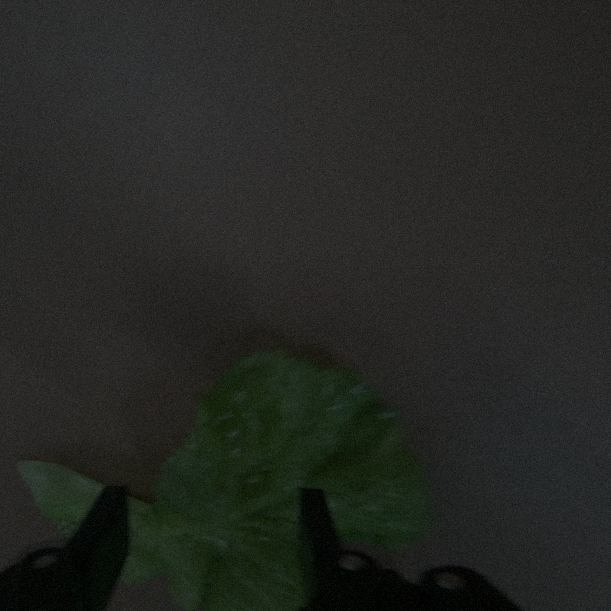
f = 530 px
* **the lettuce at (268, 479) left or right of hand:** right
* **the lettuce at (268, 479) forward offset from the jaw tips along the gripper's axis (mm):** 50
